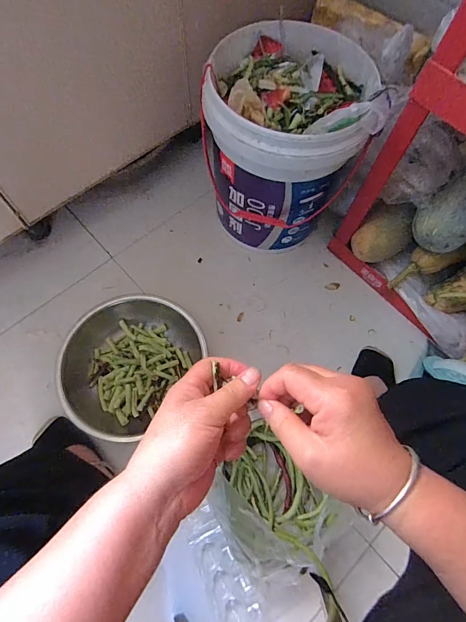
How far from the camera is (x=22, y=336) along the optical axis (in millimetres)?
746

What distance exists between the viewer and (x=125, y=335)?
749 millimetres

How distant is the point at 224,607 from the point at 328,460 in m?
0.552

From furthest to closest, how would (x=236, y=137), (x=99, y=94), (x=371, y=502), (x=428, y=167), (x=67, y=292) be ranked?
(x=67, y=292) > (x=99, y=94) > (x=428, y=167) > (x=236, y=137) > (x=371, y=502)

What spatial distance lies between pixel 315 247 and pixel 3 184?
68.0 centimetres

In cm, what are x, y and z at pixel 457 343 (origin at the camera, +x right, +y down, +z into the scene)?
(48.4, 7.1, 75.7)

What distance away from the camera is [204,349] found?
699 millimetres

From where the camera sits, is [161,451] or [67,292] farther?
[67,292]

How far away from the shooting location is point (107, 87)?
2.387 feet

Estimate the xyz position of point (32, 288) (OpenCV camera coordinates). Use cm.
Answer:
(-46.5, -5.1, 81.4)

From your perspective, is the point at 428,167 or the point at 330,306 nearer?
the point at 428,167

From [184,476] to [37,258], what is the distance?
0.781m

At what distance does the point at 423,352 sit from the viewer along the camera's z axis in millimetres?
780

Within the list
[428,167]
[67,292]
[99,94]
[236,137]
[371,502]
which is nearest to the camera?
[371,502]

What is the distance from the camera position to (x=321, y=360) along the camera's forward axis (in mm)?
789

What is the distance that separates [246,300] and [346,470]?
0.600 meters

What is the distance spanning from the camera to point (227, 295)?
81.9 cm

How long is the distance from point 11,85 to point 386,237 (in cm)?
77.3

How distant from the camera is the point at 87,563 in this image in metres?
0.208

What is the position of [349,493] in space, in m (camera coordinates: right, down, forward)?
(0.078, 0.122, 0.236)

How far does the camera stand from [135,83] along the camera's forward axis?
2.478ft

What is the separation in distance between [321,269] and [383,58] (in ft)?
1.442
